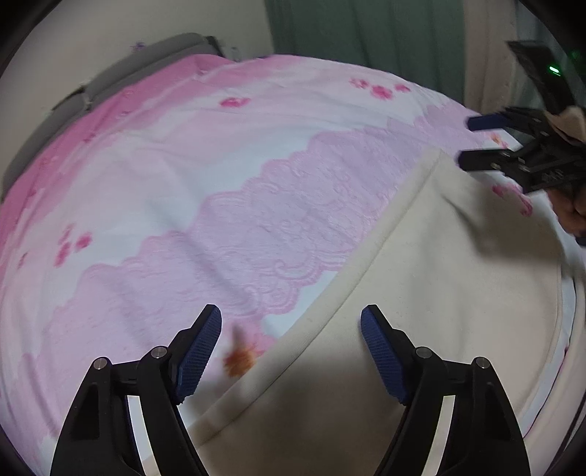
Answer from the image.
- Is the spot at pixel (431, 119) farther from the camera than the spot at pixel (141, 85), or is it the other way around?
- The spot at pixel (141, 85), I'd say.
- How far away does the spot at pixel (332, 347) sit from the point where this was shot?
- Roughly 13.8cm from the viewpoint.
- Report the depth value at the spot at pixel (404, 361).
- It's about 7.1cm away.
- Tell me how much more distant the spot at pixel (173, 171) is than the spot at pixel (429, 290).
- By about 9.2cm.
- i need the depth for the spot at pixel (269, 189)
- About 20.5cm from the camera.
